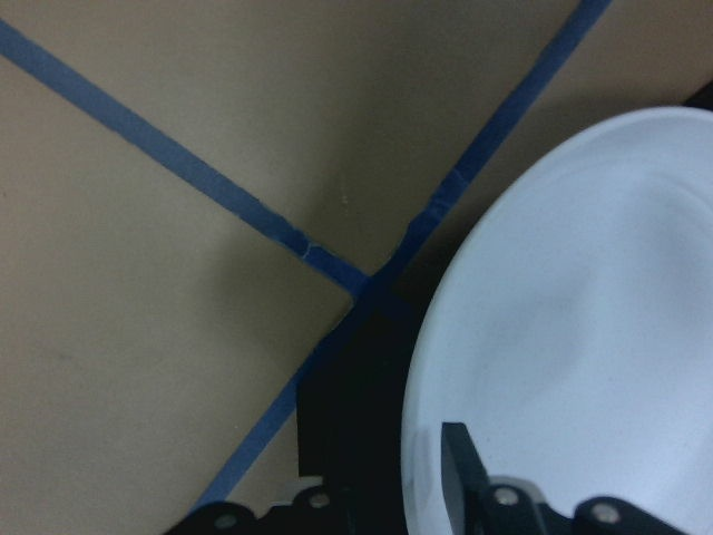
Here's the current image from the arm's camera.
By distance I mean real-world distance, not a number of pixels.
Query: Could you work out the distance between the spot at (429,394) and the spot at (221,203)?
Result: 0.101 meters.
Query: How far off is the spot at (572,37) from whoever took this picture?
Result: 0.189 meters.
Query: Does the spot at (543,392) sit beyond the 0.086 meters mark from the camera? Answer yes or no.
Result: Yes.
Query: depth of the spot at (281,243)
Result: 0.196 meters.
